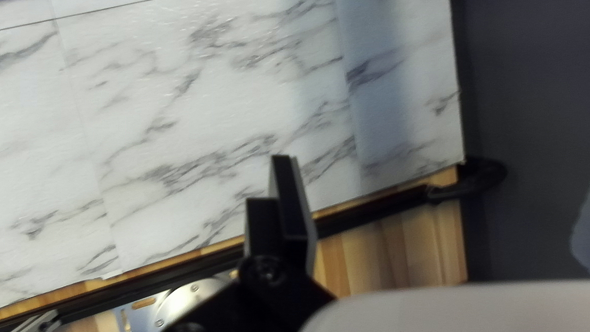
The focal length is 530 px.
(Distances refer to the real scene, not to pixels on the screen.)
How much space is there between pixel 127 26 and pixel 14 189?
0.662ft

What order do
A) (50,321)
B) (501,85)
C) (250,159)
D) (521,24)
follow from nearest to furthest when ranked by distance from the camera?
(50,321) → (250,159) → (521,24) → (501,85)

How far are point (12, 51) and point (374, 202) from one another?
0.45 m

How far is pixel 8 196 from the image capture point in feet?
1.63

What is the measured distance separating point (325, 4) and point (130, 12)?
0.22 metres

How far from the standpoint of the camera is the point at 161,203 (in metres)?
0.57

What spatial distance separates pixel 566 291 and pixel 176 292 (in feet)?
1.78

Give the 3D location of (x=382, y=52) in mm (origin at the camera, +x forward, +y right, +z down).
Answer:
(650, 102, -136)

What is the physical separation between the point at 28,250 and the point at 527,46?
599mm

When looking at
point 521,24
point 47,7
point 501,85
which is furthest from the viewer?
point 501,85

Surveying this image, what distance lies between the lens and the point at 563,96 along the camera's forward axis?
635 millimetres

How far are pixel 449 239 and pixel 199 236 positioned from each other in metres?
0.35

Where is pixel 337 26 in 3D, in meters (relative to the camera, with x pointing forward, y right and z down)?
(0.620, 0.047, -0.160)

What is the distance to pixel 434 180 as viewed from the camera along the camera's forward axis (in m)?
0.72

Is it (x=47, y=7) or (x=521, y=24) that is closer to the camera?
(x=47, y=7)

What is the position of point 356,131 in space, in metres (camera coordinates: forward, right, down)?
(0.655, 0.072, -0.042)

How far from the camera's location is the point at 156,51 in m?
0.54

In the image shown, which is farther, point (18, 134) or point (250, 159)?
point (250, 159)

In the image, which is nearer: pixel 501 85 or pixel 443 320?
pixel 443 320

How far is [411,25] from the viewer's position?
661 millimetres

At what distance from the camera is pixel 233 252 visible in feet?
2.01

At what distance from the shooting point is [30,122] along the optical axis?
49.5cm

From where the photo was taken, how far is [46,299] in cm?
53.2
